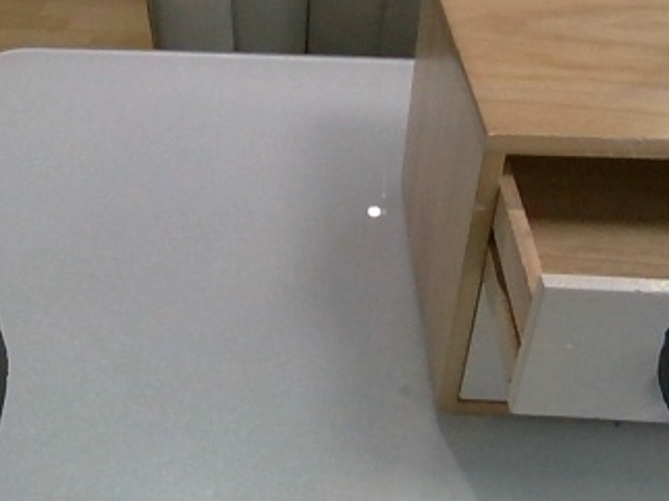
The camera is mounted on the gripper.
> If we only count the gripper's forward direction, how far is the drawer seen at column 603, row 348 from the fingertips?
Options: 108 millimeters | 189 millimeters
189 millimeters
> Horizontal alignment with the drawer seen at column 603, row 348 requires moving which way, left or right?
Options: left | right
right
